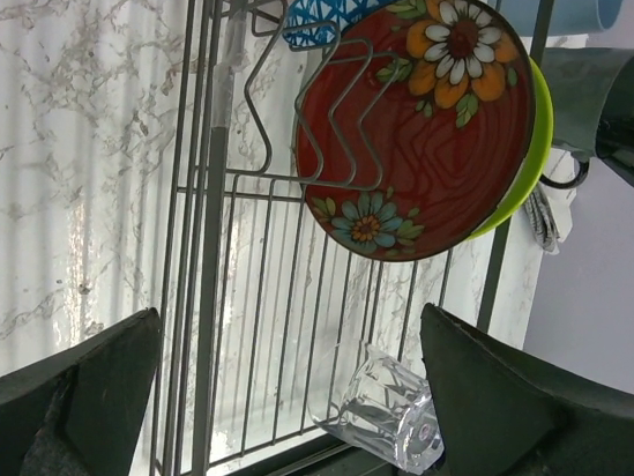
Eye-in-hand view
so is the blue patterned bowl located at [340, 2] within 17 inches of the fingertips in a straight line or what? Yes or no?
yes
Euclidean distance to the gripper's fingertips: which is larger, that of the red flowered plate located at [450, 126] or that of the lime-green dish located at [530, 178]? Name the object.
the lime-green dish
